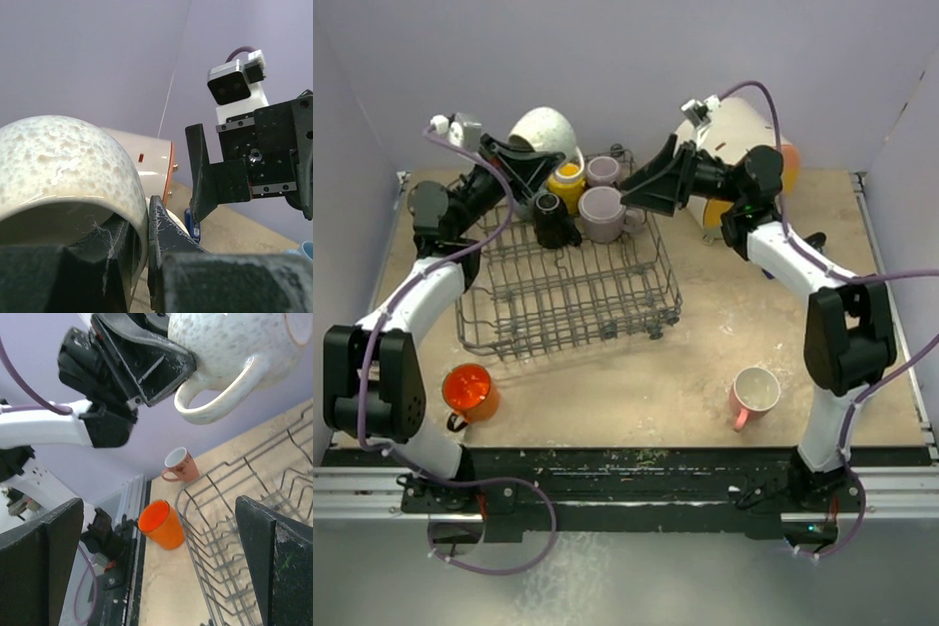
Out of the white cup at (44, 163) and the spot at pixel (61, 211), the one further from the camera is the spot at pixel (61, 211).
The spot at pixel (171, 104) has a depth from the camera of nine hundred ten millimetres.
The segment joining the spot at pixel (68, 105) and the white cup at (44, 163) has a length of four hundred ninety-two millimetres.
From the viewpoint, the spot at pixel (184, 42) is farther than the spot at pixel (303, 143) by approximately five hundred ninety-nine millimetres.
The camera sees the spot at pixel (74, 301) at a depth of thirty-six millimetres.
The estimated depth of the spot at pixel (199, 101) from the camera is eight hundred fifty-six millimetres.
The Euclidean distance from the spot at pixel (303, 143) to the spot at pixel (171, 104) measures seven hundred eleven millimetres.
